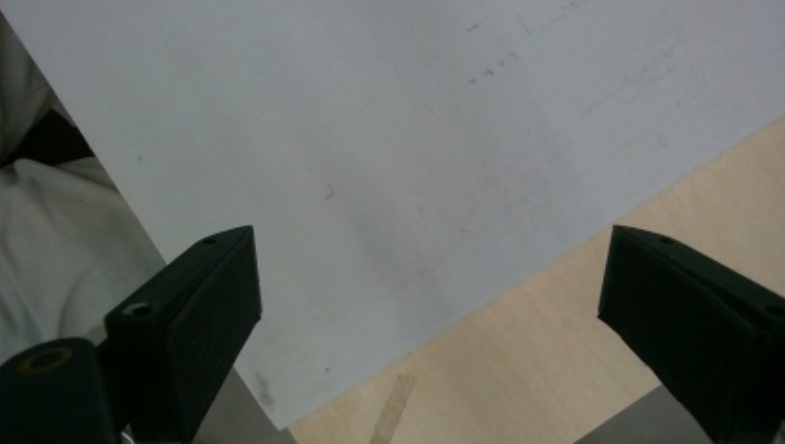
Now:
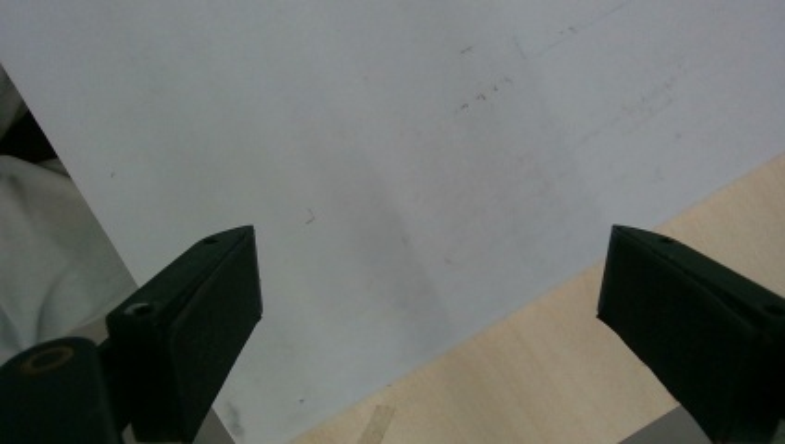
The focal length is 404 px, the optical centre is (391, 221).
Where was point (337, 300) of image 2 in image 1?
[358, 271]
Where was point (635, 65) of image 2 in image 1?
[635, 37]
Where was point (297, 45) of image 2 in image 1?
[311, 29]
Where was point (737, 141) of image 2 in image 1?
[736, 106]
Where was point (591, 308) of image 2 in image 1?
[601, 273]
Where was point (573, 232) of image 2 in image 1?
[581, 198]
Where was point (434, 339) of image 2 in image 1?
[452, 306]
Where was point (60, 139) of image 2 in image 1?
[88, 126]
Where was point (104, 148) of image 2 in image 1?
[130, 133]
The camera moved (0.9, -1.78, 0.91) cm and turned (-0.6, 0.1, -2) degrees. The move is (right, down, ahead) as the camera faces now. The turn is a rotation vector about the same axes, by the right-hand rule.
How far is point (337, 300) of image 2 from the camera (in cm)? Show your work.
Match in image 1: (358, 271)
Lens distortion: small
Without the rotation = (358, 271) rotated by (0.6, -0.1, 2) degrees = (356, 266)
Disparity in y = 266 - 300 = -34 px
Pixels from centre = 266 - 221 = 45 px
Depth = (focal length * move down - pixels from centre * move ahead) / disparity = (404 * (-1.78) - 45 * 0.91) / (-34) = (-719.12 - 40.95) / (-34) = -760.07 / (-34) = 22.4 cm
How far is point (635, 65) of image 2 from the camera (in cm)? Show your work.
Match in image 1: (635, 37)
Lens distortion: small
Without the rotation = (635, 37) rotated by (0.6, -0.1, 2) degrees = (642, 41)
Disparity in y = 41 - 65 = -24 px
Pixels from centre = 41 - 221 = -180 px
Depth = (focal length * move down - pixels from centre * move ahead) / disparity = (404 * (-1.78) - (-180) * 0.91) / (-24) = (-719.12 - (-163.8)) / (-24) = -555.32 / (-24) = 23.1 cm
